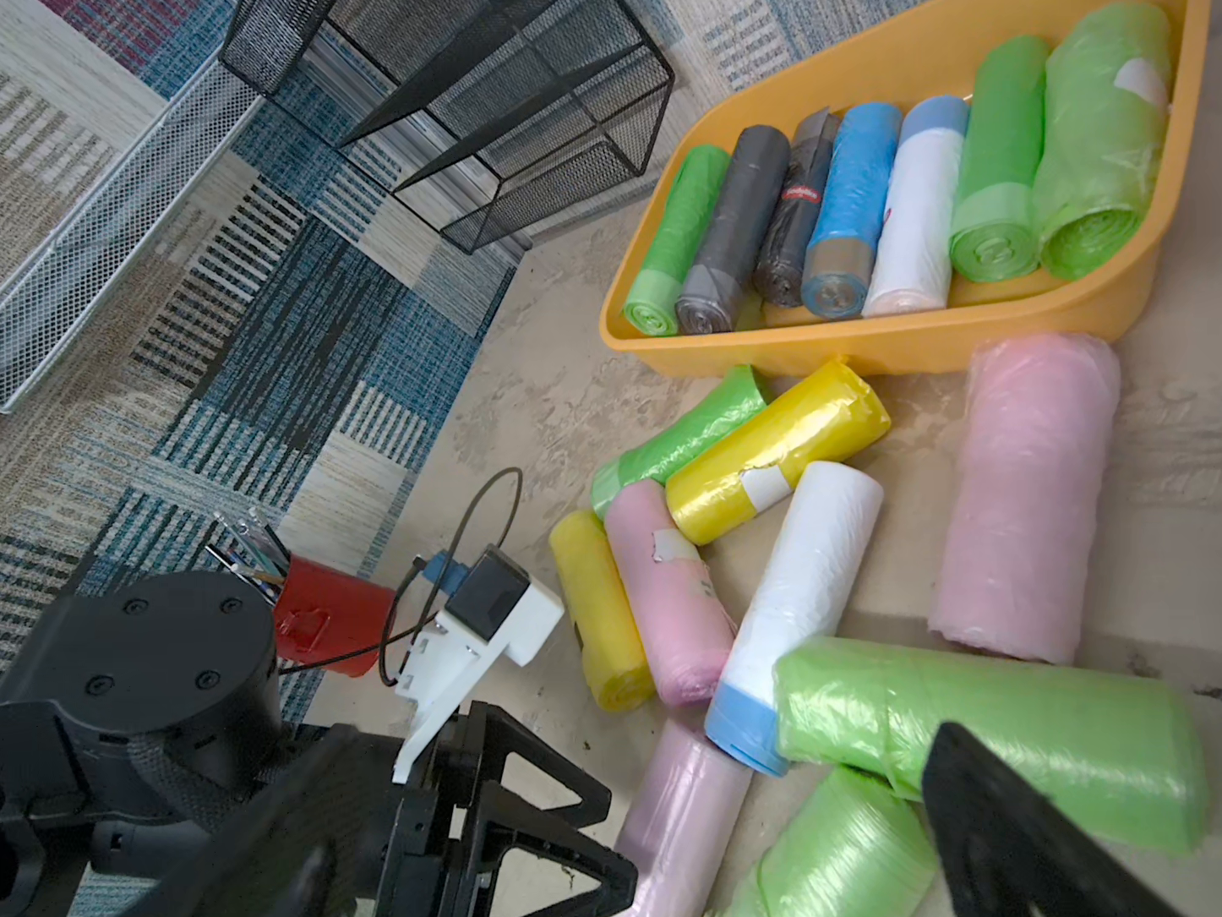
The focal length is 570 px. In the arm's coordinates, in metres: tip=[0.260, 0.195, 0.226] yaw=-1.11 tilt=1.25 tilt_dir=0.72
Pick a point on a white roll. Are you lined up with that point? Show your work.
White roll: at (798, 606)
Spot straight below the gripper: (985, 881)
Offset right in the image ≈ -0.040 m
Offset up in the image ≈ 0.104 m
Image right, in the arm's axes = (cos(yaw), sin(yaw)) = (cos(-1.11), sin(-1.11)) = (0.445, -0.896)
Image up, in the arm's axes = (-sin(yaw), cos(yaw)) = (0.896, 0.445)
Move = offset right × image right + offset up × image up = -0.040 × (0.445, -0.896) + 0.104 × (0.896, 0.445) = (0.075, 0.082) m
New position = tip + move = (0.260, 0.195) + (0.075, 0.082) = (0.335, 0.277) m
Distance to move = √(0.075² + 0.082²) = 0.111 m
Lined up (within 0.02 m)? 0.111 ≥ 0.02, so no
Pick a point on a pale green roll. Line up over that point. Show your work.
Pale green roll: at (837, 884)
Spot straight below the gripper: (985, 881)
Offset right in the image ≈ -0.042 m
Offset up in the image ≈ -0.001 m
Image right, in the arm's axes = (cos(yaw), sin(yaw)) = (cos(-1.11), sin(-1.11)) = (0.445, -0.896)
Image up, in the arm's axes = (-sin(yaw), cos(yaw)) = (0.896, 0.445)
Move = offset right × image right + offset up × image up = -0.042 × (0.445, -0.896) + (-0.001) × (0.896, 0.445) = (-0.020, 0.037) m
New position = tip + move = (0.260, 0.195) + (-0.020, 0.037) = (0.240, 0.232) m
Distance to move = √((-0.020)² + 0.037²) = 0.042 m
Already lined up (within 0.02 m)? 0.042 ≥ 0.02, so no
